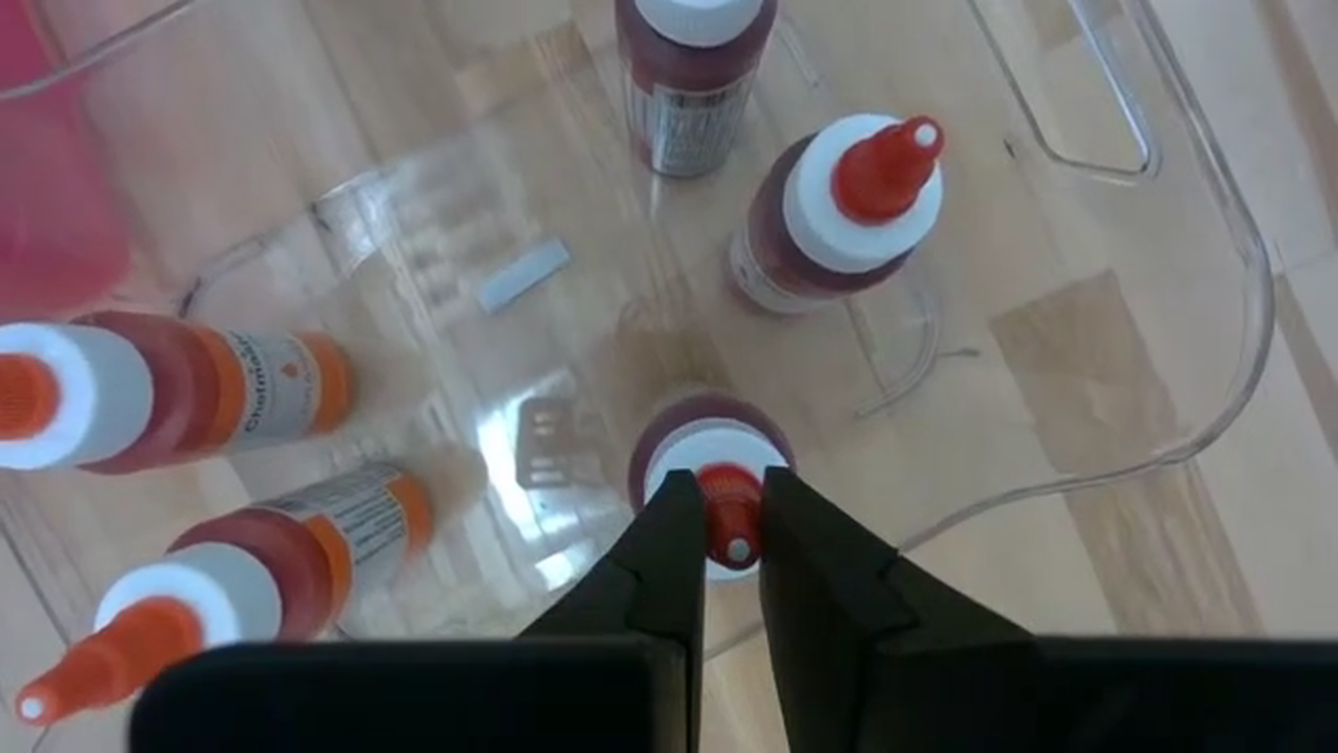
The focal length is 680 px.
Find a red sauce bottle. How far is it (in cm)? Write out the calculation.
Pixel: (843, 216)
Opposite edges: (804, 140), (875, 283)
Size in the image = √((875 - 804)² + (283 - 140)²) = 160 px
Physical size ≈ 3.2 cm
Distance from the camera = focal length × physical size / size in the image = 680 × 3.2 / 160 = 13.6 cm
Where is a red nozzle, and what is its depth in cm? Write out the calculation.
Pixel: (885, 168)
Opposite edges: (873, 137), (911, 207)
Size in the image = √((911 - 873)² + (207 - 137)²) = 80 px
Physical size ≈ 1.4 cm
Distance from the camera = focal length × physical size / size in the image = 680 × 1.4 / 80 = 11.9 cm
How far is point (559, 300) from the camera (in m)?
0.223
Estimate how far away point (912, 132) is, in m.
0.105
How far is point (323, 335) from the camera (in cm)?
21.8
